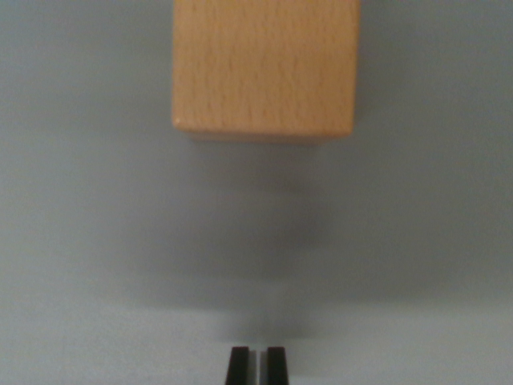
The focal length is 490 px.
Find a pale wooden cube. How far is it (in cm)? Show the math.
Position in the image: (264, 68)
Endpoints: (172, 69), (356, 69)
Size in pixels = 356 - 172 = 184 px
Actual size ≈ 4.3 cm
Distance from the camera = focal length · actual size / size in pixels = 490 · 4.3 / 184 = 11.5 cm
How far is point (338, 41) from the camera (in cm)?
11.6
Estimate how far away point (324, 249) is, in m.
0.16
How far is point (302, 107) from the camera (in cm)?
11.7
